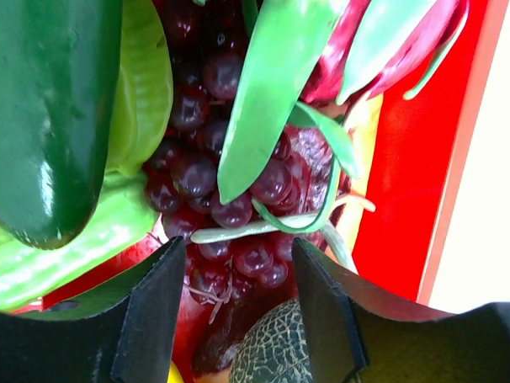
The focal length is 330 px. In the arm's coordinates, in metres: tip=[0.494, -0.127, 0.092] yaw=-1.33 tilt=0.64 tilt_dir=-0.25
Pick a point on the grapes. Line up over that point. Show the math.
Grapes: pixel (201, 177)
Spot straight below the gripper: (232, 236)
Error right in the image ≈ -0.015 m
Error up in the image ≈ 0.031 m
Image right, in the arm's axes = (cos(yaw), sin(yaw)) = (cos(-1.33), sin(-1.33)) = (0.238, -0.971)
Image up, in the arm's axes = (-sin(yaw), cos(yaw)) = (0.971, 0.238)
Move = error right × image right + error up × image up = -0.015 × (0.238, -0.971) + 0.031 × (0.971, 0.238) = (0.027, 0.022) m
Target = tip + move = (0.494, -0.127) + (0.027, 0.022) = (0.521, -0.105) m
Distance to move = √(0.027² + 0.022²) = 0.035 m
Lined up before the move (within 0.02 m)? 0.035 ≥ 0.02, so no
